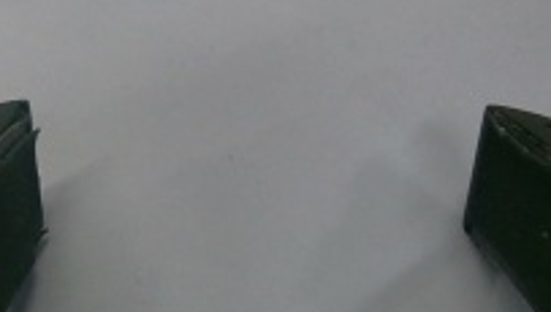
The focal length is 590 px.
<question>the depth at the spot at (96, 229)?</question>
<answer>about 0.102 m</answer>
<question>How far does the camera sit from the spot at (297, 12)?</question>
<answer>about 0.138 m</answer>
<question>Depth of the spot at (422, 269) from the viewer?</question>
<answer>about 0.105 m</answer>
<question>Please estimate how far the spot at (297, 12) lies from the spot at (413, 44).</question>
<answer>about 0.027 m</answer>
